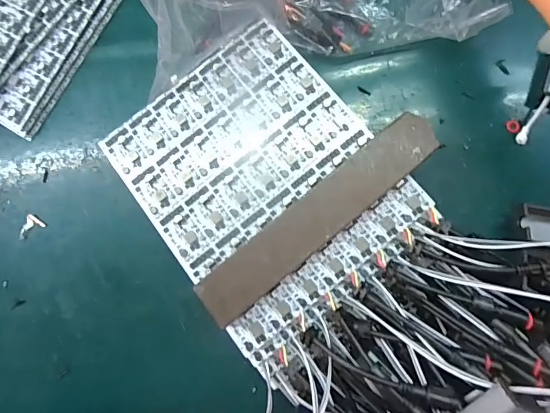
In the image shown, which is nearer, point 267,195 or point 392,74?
point 267,195

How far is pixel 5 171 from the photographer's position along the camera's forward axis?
0.336 metres

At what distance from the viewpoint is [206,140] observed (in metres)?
0.313

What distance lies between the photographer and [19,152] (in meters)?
0.338

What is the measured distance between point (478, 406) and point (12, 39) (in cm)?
43.7

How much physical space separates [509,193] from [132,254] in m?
0.308

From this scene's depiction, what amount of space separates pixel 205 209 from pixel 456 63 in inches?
9.71

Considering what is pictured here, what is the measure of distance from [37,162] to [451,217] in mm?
353

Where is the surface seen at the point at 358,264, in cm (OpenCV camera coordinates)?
(5.8, 3.8, 30.9)

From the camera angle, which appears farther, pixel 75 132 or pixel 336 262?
pixel 75 132

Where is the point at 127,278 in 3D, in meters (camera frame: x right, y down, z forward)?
(-0.125, 0.057, 0.335)

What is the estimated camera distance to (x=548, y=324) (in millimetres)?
307

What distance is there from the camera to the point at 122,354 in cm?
33.4

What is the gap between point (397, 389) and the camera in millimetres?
277

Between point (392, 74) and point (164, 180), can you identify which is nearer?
point (164, 180)

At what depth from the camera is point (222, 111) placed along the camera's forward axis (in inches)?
12.44

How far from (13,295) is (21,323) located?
2.4cm

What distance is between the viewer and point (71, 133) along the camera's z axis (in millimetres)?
339

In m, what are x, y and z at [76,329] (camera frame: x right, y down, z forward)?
(-0.165, 0.098, 0.332)

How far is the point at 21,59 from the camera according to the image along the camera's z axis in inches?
12.54

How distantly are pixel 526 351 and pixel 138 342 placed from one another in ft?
0.887
